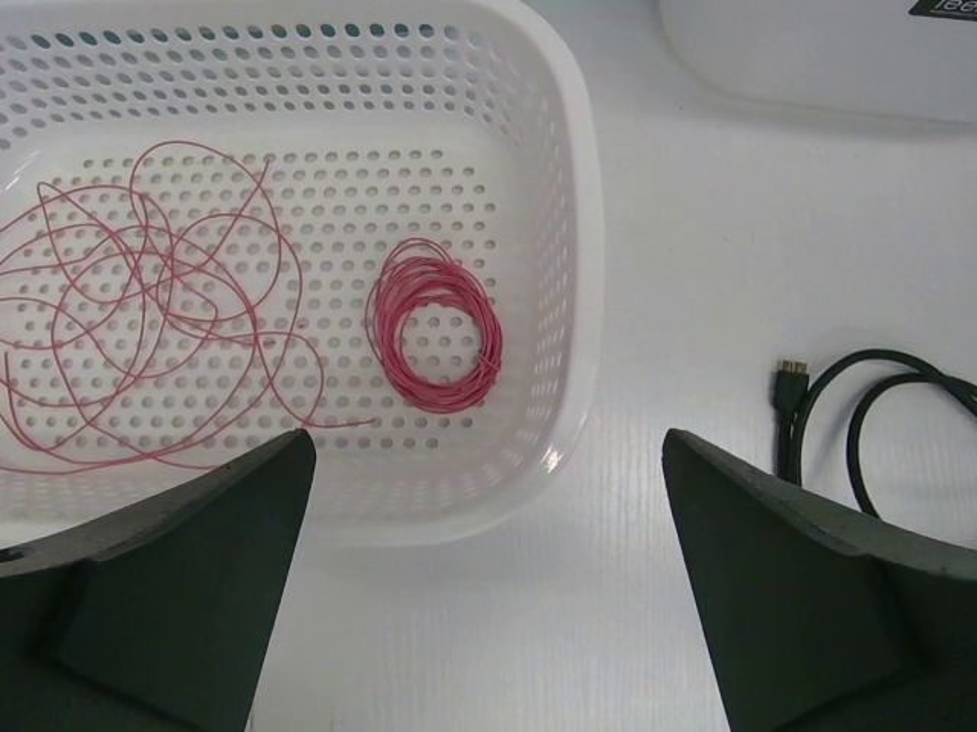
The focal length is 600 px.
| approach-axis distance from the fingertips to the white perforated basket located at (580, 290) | 93 mm |
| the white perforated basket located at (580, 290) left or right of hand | Right |
